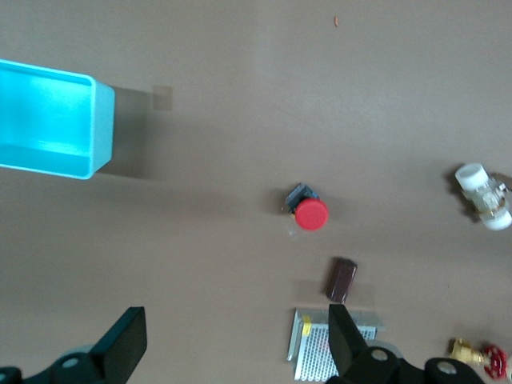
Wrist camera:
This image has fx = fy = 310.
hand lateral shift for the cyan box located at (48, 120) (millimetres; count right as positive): -250
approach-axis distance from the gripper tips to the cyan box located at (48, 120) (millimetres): 227
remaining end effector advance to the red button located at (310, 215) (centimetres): 19.3
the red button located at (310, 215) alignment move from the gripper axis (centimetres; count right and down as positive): +7.0, -2.2
